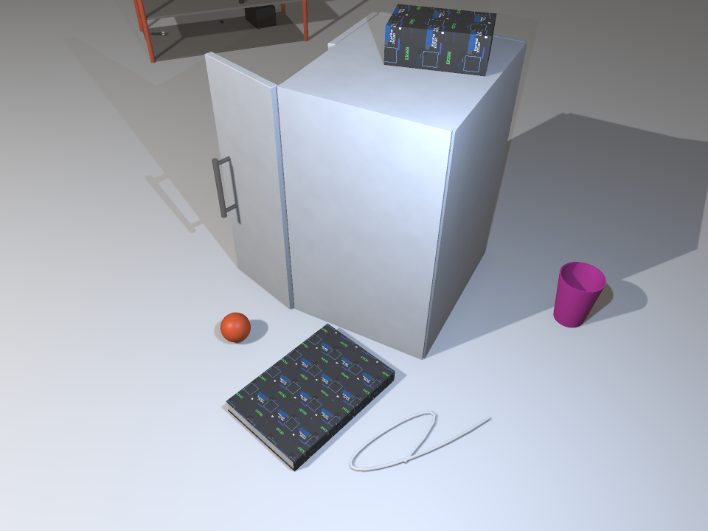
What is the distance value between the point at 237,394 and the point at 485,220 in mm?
596

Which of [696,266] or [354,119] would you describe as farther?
[696,266]

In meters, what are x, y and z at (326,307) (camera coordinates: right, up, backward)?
(-0.053, -0.080, -1.185)

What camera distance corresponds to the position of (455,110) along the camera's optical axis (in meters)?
0.869

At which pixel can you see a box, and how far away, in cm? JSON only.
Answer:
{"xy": [439, 39], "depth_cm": 93.1}

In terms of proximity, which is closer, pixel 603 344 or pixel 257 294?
pixel 603 344

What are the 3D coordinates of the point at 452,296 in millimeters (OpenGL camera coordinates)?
(192, -61, -1193)

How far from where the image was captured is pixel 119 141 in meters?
1.712

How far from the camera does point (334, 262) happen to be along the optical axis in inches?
43.14

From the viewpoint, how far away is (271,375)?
3.538ft

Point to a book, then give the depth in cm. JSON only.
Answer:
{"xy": [310, 394], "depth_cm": 104.9}

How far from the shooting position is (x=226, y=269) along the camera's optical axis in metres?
1.323

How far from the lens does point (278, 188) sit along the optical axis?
40.91 inches

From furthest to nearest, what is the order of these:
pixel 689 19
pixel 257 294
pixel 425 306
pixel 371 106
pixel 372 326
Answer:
pixel 689 19, pixel 257 294, pixel 372 326, pixel 425 306, pixel 371 106

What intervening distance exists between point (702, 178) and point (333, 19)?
4.859 ft

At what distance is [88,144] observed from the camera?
1.699 meters

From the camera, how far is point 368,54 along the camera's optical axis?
3.305 feet

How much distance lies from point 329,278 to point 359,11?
171.8cm

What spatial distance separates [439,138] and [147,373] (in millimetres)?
674
